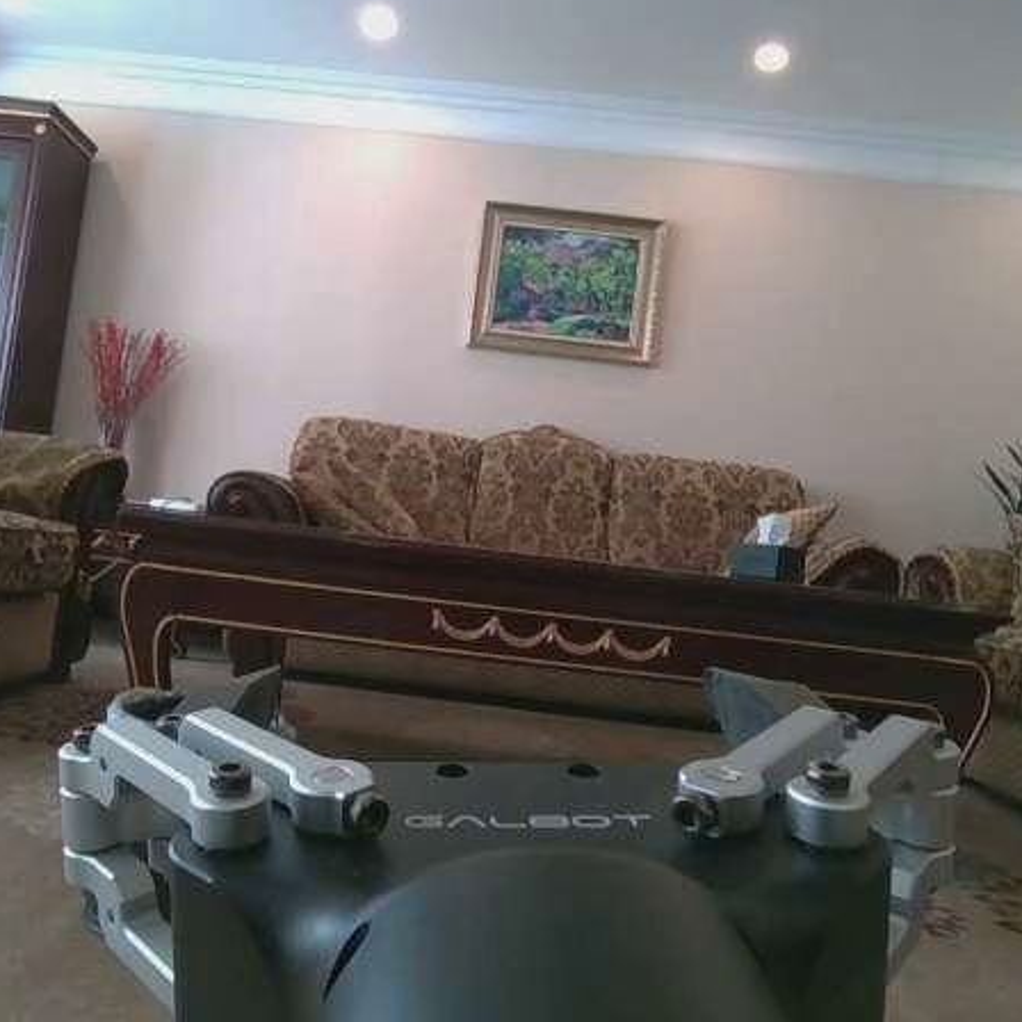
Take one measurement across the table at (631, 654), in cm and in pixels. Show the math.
Real size ~ 164.0 cm
Endpoints: (123, 594), (988, 697)
Size in pixels = sqrt((988 - 123)**2 + (697 - 594)**2) = 871 px
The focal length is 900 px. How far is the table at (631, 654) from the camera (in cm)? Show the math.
Distance from the camera = focal length * real size / size in pixels = 900 * 164.0 / 871 = 169.5 cm
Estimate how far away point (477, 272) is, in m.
3.888
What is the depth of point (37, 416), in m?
3.757
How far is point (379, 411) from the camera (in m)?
3.864
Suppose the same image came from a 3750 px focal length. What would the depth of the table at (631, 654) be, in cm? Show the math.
Distance from the camera = focal length * real size / size in pixels = 3750 * 164.0 / 871 = 706.1 cm
